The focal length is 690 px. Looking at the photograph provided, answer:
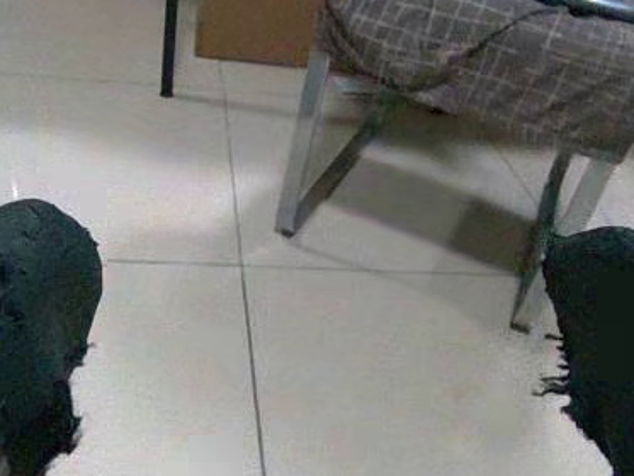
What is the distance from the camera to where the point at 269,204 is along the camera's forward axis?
111.1 cm

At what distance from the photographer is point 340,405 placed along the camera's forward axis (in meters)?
0.828

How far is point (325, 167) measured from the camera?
4.021ft

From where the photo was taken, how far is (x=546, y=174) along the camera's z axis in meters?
1.331

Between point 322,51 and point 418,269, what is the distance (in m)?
0.371

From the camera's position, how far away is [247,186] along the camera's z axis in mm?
1139

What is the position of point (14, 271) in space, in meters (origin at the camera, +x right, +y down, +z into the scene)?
(-0.034, 0.004, 0.075)

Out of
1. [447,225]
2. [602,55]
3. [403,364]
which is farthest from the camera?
[447,225]

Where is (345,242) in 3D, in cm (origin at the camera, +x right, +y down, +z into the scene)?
(4.3, 0.6, 106.7)

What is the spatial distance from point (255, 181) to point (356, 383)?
43.1cm

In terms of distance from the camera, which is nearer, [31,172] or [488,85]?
[488,85]

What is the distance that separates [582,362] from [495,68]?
0.720 meters

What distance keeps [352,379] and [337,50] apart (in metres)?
0.400

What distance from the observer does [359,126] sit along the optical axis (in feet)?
4.474

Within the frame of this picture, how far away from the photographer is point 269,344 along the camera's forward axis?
0.878 metres

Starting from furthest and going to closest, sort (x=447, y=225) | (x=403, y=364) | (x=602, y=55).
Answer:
(x=447, y=225), (x=403, y=364), (x=602, y=55)

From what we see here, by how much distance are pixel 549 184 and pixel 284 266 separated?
1.797ft

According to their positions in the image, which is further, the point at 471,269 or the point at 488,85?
the point at 471,269

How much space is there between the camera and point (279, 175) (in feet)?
3.866

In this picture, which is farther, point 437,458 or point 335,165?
point 335,165

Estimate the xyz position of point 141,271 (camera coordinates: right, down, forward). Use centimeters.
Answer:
(-24.0, 4.6, 94.0)

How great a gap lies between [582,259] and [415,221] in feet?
3.454

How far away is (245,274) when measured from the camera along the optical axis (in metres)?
0.970
